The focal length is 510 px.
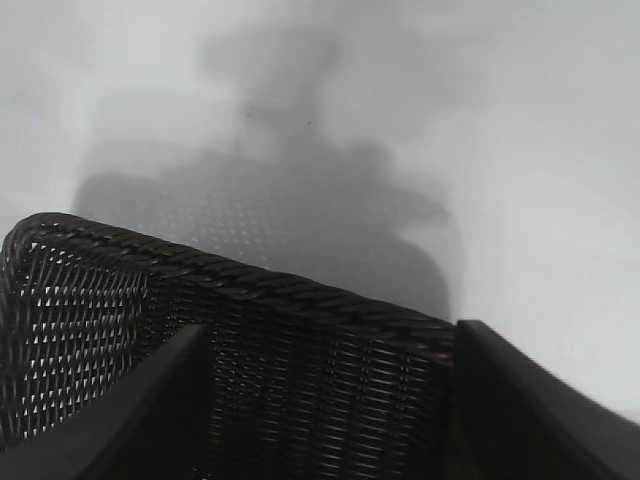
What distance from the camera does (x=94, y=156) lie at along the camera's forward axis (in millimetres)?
410

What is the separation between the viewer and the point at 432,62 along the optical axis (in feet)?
1.115

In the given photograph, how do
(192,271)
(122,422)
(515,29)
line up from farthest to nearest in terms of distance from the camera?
(515,29) → (192,271) → (122,422)

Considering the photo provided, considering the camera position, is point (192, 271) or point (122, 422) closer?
point (122, 422)

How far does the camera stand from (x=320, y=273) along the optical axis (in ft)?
1.135

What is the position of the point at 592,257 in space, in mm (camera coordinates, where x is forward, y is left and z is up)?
(300, -156, -17)

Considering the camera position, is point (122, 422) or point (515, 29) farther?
point (515, 29)

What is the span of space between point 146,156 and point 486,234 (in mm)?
256

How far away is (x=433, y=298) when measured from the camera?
0.323 meters

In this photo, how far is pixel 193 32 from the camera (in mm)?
399

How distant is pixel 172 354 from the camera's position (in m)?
0.104

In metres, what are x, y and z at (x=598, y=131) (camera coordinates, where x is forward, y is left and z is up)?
(0.305, -0.162, 0.058)

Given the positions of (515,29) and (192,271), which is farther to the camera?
(515,29)

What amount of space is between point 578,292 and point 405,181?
0.399ft

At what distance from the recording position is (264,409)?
0.341m

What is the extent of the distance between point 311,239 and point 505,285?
0.128m

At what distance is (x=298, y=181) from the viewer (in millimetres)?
357

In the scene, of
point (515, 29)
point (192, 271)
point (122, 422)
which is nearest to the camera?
point (122, 422)

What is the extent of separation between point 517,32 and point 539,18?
0.049 ft

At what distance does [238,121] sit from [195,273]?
0.176 metres

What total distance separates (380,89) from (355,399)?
20.5 cm

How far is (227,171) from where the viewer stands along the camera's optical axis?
37.4 cm

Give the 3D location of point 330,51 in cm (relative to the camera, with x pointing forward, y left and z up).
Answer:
(36.3, -0.5, 12.5)
